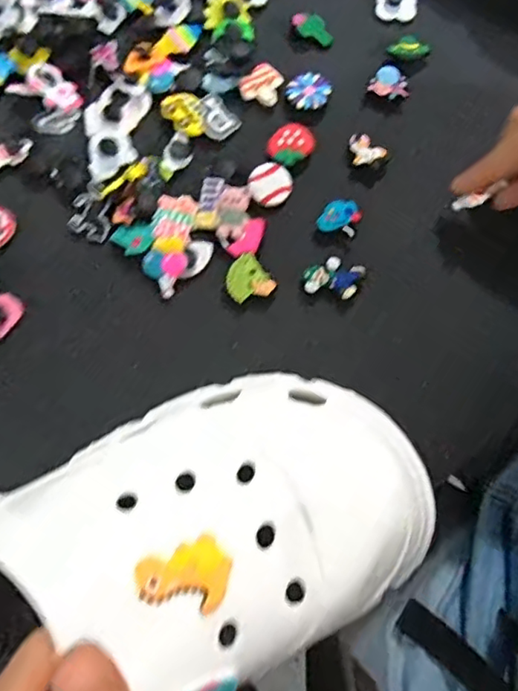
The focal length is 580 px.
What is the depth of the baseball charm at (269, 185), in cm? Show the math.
Opposite edges: (269, 161), (269, 208)
Real span ≈ 2.6 cm
Apparent span = 208 - 161 = 47 px
Distance from the camera = focal length * real span / apparent span = 580 * 2.6 / 47 = 32.1 cm
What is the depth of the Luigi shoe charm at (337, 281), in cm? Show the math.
Opposite edges: (301, 279), (365, 279)
Real span ≈ 3.5 cm
Apparent span = 365 - 301 = 64 px
Distance from the camera = focal length * real span / apparent span = 580 * 3.5 / 64 = 31.7 cm
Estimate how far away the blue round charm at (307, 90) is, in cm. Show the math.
Opposite edges: (283, 93), (331, 93)
Real span ≈ 2.9 cm
Apparent span = 331 - 283 = 48 px
Distance from the camera = focal length * real span / apparent span = 580 * 2.9 / 48 = 35.0 cm
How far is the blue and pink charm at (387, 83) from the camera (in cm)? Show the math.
Opposite edges: (366, 86), (408, 86)
Real span ≈ 2.5 cm
Apparent span = 408 - 366 = 42 px
Distance from the camera = focal length * real span / apparent span = 580 * 2.5 / 42 = 34.5 cm
